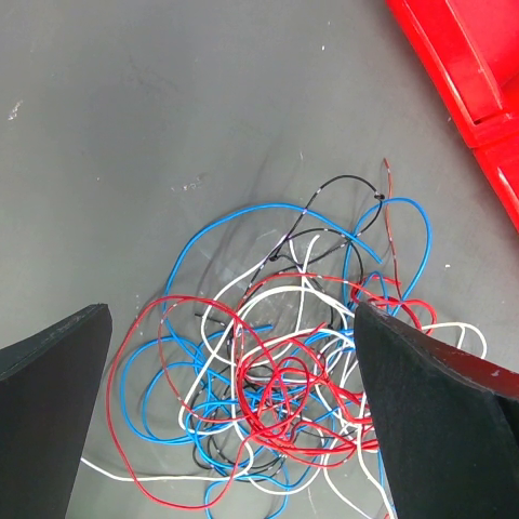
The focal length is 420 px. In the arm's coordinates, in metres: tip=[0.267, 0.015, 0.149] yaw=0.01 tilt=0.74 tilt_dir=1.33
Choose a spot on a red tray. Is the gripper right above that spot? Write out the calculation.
Red tray: at (493, 54)
Where the gripper would land: (187, 258)
Offset right in the picture ≈ 0.215 m
Offset up in the picture ≈ 0.137 m
Picture right, in the arm's axes = (cos(yaw), sin(yaw)) = (cos(0.01), sin(0.01)) = (1.000, 0.010)
Picture up, in the arm's axes = (-sin(yaw), cos(yaw)) = (-0.010, 1.000)
Move = offset right × picture right + offset up × picture up = 0.215 × (1.000, 0.010) + 0.137 × (-0.010, 1.000) = (0.214, 0.139) m
Goal = tip + move = (0.267, 0.015) + (0.214, 0.139) = (0.481, 0.154) m
Distance to move = √(0.214² + 0.139²) = 0.255 m
Lined up (within 0.02 m)? 0.255 ≥ 0.02, so no
